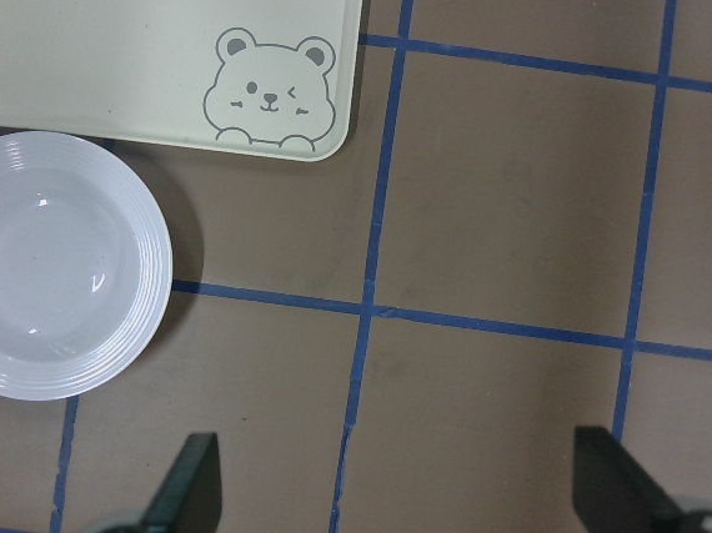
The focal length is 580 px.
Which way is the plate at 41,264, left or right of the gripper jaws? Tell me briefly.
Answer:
left
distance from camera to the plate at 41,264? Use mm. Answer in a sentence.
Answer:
The depth is 506 mm.
